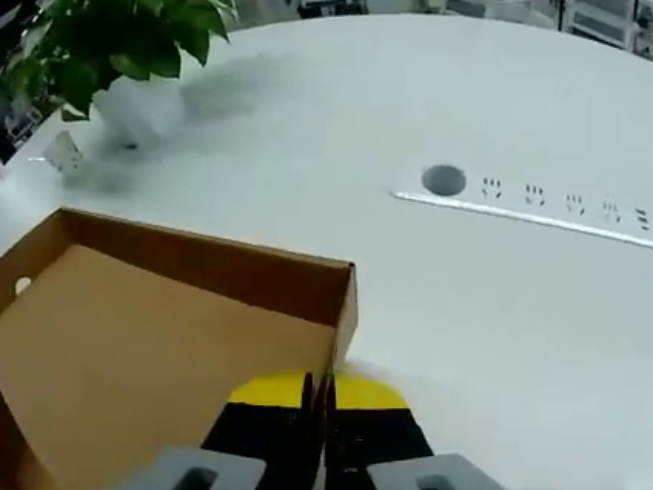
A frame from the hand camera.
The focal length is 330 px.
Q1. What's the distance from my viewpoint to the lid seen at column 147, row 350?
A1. 16.0 centimeters

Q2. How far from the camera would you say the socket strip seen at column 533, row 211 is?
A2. 24.1 centimeters

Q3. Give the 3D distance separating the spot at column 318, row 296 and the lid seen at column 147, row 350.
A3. 10.5 centimeters

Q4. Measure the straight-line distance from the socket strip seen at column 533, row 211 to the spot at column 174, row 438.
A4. 30.0 centimeters

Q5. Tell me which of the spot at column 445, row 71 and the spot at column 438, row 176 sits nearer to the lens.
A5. The spot at column 438, row 176

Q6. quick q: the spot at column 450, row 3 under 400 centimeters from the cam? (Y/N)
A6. Y

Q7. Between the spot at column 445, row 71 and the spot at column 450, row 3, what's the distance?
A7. 188.3 centimeters

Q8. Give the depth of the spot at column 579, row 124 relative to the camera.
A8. 29.3 centimeters

